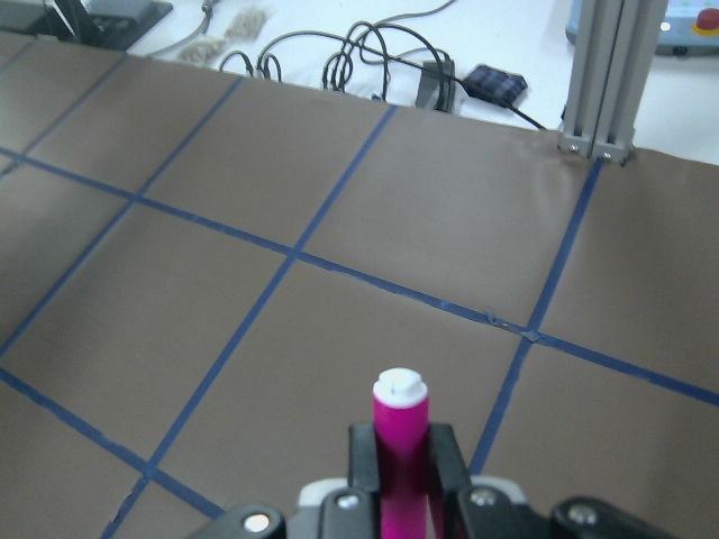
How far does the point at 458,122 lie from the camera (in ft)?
1.98

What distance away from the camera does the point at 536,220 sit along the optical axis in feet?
1.66

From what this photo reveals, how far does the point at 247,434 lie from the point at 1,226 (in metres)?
0.47

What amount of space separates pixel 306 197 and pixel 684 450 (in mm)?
420

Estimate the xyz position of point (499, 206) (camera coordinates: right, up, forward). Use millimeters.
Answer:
(138, 64, 526)

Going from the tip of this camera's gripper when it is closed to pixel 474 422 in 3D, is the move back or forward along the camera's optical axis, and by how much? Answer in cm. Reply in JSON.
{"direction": "forward", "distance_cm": 25.2}

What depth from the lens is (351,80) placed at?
0.79 meters

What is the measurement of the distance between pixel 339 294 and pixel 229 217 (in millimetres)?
176

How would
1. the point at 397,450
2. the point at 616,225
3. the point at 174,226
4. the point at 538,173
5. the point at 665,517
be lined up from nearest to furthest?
the point at 397,450 < the point at 665,517 < the point at 616,225 < the point at 538,173 < the point at 174,226

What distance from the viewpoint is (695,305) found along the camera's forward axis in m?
0.43

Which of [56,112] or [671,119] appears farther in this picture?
[56,112]

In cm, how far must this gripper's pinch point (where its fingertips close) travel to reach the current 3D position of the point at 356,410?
28.4

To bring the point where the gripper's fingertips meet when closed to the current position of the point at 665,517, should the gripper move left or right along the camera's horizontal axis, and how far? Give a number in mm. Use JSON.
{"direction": "right", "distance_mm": 194}

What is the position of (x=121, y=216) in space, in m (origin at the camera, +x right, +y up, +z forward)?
(-0.289, 0.065, 0.630)

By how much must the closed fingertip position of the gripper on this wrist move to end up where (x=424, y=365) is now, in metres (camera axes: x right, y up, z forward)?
(0.042, -0.025, 0.287)

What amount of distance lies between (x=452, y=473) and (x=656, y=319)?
1.244 ft

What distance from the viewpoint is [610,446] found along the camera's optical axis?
1.257 ft

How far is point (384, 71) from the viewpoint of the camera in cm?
74.9

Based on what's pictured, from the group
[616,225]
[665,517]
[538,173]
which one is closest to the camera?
[665,517]

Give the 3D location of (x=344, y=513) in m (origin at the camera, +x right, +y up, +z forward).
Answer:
(-0.004, -0.051, 0.110)

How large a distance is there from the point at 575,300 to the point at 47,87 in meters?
0.85

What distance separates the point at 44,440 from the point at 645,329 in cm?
53.8

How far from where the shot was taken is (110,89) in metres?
0.79

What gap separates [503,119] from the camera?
679mm

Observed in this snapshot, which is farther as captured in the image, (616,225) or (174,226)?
(174,226)

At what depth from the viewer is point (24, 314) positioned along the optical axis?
22.46 inches

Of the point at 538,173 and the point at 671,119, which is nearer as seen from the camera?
the point at 538,173
